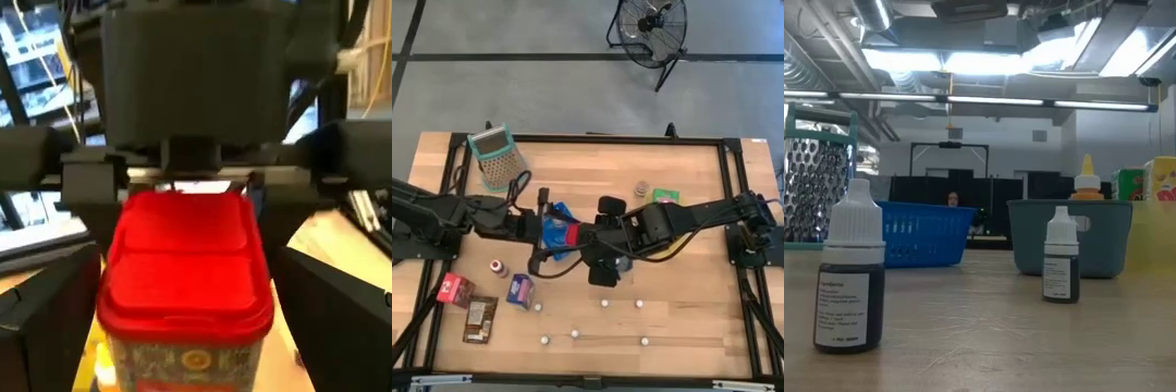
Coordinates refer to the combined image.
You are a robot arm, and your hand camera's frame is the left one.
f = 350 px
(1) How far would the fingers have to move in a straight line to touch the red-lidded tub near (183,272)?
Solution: I'd put it at 14 millimetres.
